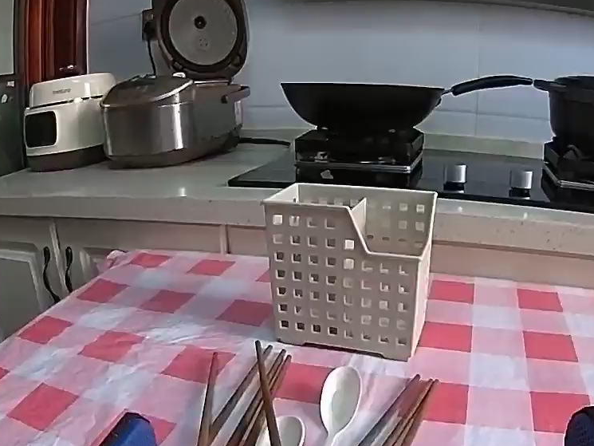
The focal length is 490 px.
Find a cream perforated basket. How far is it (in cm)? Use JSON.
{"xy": [348, 251], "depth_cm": 43.4}
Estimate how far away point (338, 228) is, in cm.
42.8
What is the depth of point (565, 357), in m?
0.468
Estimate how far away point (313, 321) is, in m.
0.474
